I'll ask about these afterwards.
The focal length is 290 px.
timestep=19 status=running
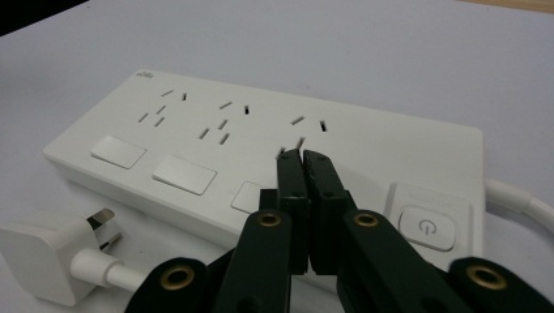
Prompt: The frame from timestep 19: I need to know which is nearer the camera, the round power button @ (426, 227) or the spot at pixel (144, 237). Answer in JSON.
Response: {"answer": "round power button @ (426, 227)"}

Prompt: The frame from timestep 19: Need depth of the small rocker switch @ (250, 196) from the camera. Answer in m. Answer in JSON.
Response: {"answer_m": 0.118}

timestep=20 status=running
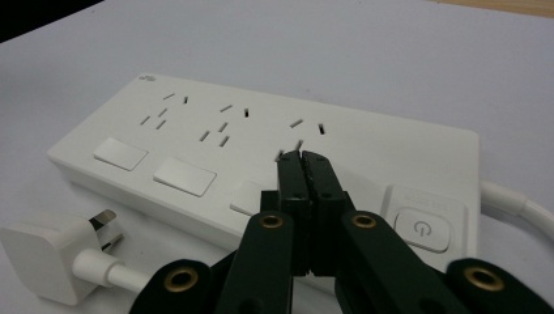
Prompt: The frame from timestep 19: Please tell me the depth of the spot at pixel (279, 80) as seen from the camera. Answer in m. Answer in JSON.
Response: {"answer_m": 0.212}

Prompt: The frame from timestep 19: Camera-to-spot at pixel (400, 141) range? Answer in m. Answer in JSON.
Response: {"answer_m": 0.128}

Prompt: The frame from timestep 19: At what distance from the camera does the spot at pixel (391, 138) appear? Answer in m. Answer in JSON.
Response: {"answer_m": 0.129}

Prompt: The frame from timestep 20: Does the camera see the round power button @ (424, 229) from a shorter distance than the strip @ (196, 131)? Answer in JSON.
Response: {"answer": true}

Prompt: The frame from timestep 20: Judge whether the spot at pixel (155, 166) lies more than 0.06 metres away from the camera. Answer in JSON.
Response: {"answer": true}

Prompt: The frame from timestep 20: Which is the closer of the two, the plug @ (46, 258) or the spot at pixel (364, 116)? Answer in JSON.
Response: {"answer": "plug @ (46, 258)"}

